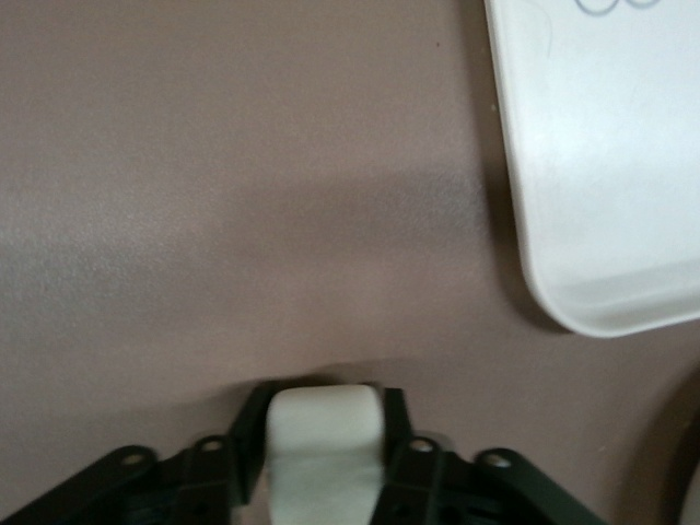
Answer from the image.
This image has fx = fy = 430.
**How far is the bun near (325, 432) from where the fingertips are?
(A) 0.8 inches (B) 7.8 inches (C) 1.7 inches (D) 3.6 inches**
(C) 1.7 inches

